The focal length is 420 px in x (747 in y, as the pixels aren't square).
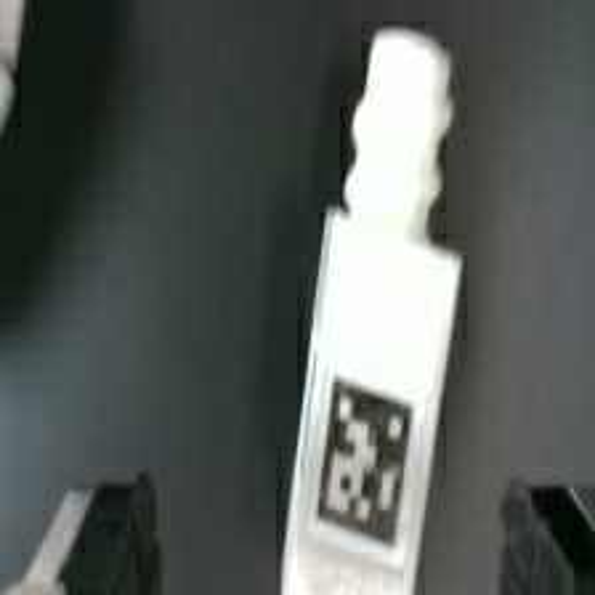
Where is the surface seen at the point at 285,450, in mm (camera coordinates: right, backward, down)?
(-5, -132, 28)

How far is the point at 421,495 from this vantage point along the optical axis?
10.1 cm

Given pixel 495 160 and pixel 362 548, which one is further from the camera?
pixel 495 160

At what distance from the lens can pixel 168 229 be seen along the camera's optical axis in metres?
0.124

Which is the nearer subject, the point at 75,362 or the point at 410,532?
the point at 410,532

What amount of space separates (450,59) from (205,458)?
0.100m

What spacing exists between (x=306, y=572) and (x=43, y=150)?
0.099m

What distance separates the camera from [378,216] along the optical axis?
3.92 inches

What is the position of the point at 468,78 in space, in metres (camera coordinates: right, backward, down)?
(0.049, -0.122, -0.035)

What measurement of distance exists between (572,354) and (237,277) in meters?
0.105

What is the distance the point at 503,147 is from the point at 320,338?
6.9 cm

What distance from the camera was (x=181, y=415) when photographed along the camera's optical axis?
130 mm

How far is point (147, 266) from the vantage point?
12.5 cm

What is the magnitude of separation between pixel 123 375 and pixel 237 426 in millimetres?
36

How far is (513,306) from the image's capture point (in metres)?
0.130

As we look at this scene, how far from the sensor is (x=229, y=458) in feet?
0.432

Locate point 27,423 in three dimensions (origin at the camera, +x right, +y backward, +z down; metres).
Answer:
(-0.083, -0.128, 0.022)

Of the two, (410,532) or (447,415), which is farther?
(447,415)

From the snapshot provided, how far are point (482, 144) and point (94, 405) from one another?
0.125 meters

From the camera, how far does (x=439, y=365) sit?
0.099 metres

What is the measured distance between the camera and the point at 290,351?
129mm
